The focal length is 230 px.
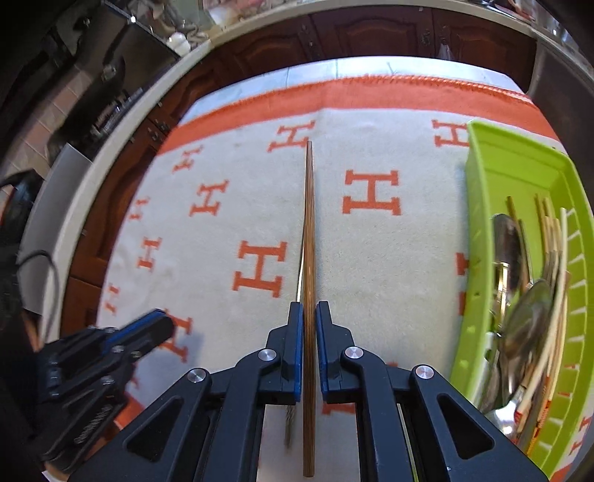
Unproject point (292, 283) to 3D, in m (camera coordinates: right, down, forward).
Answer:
(-0.011, 0.021, 0.168)

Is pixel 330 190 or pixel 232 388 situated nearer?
pixel 232 388

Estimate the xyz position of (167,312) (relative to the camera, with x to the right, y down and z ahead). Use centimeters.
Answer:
(-14.4, 5.9, 19.8)

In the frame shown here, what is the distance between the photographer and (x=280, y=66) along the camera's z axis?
0.579m

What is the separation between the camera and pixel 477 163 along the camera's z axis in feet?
0.361

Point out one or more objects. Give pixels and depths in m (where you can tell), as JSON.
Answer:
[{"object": "green tray", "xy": [479, 260], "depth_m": 0.108}, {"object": "wooden chopstick", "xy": [309, 223]}]

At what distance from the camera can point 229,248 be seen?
198 millimetres

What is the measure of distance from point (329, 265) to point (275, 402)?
0.111 m

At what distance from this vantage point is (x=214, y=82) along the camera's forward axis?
56.3cm

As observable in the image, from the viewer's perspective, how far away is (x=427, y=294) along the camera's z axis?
135 mm

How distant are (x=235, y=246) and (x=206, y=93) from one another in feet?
2.223

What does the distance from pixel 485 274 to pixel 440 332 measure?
0.171 ft

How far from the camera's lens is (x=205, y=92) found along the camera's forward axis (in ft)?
1.782

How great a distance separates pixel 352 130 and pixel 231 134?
17.1 cm

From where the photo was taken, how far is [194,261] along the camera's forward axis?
208 mm

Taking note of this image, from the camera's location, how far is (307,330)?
0.121m

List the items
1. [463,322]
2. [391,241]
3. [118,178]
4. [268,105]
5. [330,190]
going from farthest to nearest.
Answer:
[118,178] > [268,105] > [330,190] > [391,241] > [463,322]

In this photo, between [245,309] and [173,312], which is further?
[173,312]
